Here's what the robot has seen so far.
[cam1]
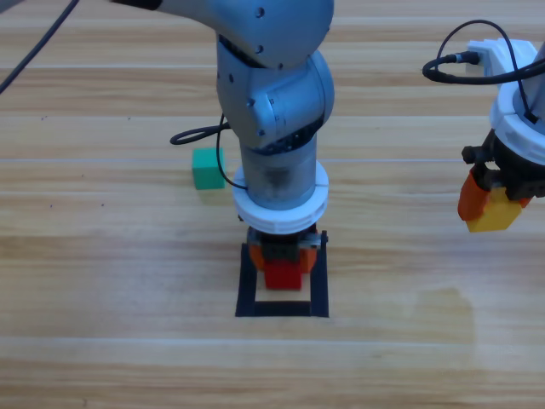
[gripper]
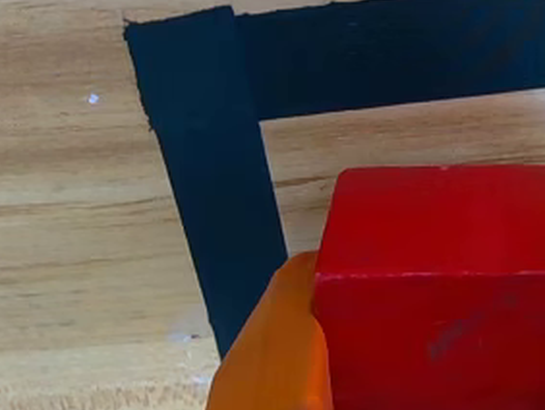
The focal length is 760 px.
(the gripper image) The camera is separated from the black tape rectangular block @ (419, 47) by 13.6 centimeters.
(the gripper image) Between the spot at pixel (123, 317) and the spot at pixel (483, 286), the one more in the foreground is the spot at pixel (483, 286).
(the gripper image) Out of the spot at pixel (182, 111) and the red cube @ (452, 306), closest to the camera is the red cube @ (452, 306).
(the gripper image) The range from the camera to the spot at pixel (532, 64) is 13.5 centimeters.
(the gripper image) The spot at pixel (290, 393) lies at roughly 10.1 centimeters from the camera.
